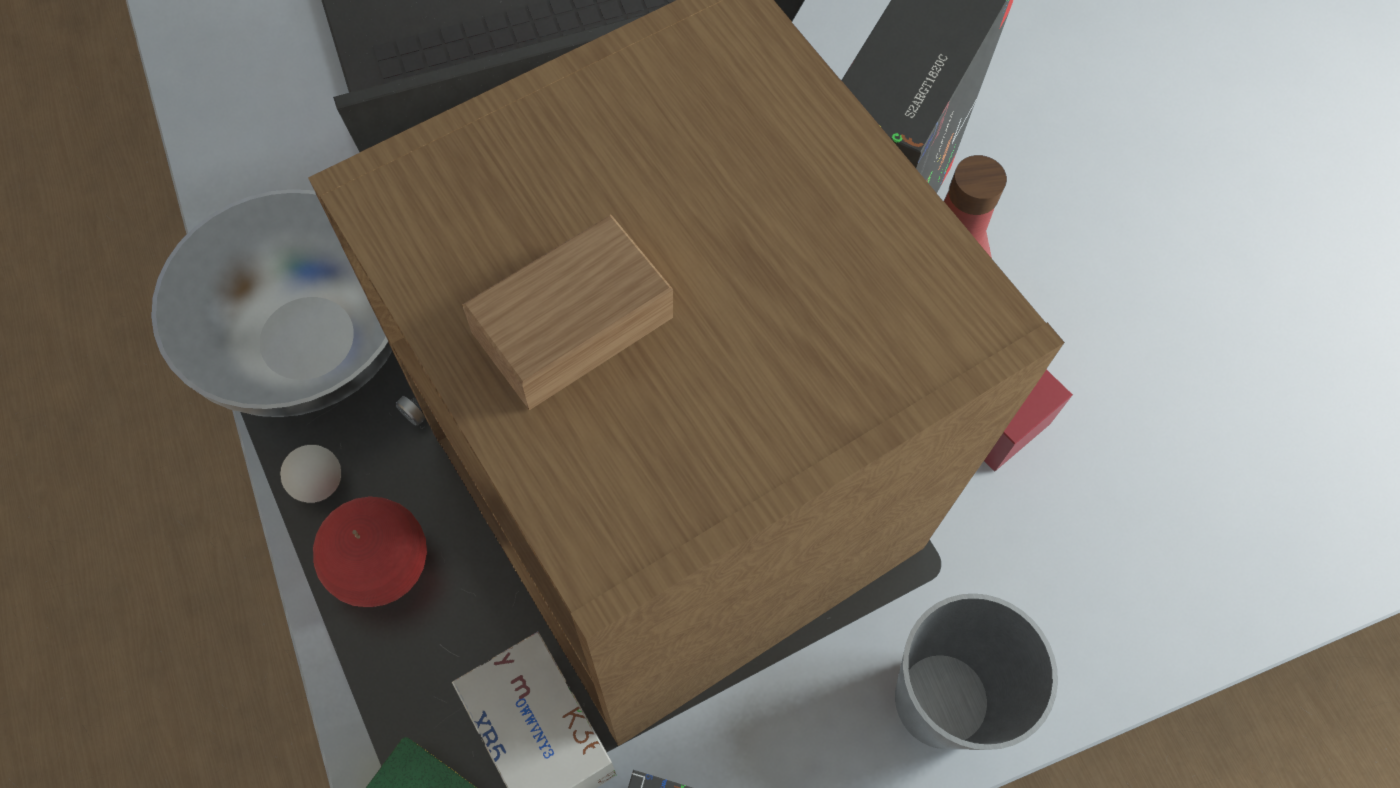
From the look of it, the cup at (x=975, y=675) is 78cm from the camera.
Depth comparison of the bowl at (x=267, y=309) and the block at (x=569, y=311): the farther is the bowl.
The box at (x=533, y=721) is at a depth of 70cm.
The point at (x=828, y=163) is at a depth of 56cm.
The point at (x=223, y=658) lies at roughly 147cm from the camera.
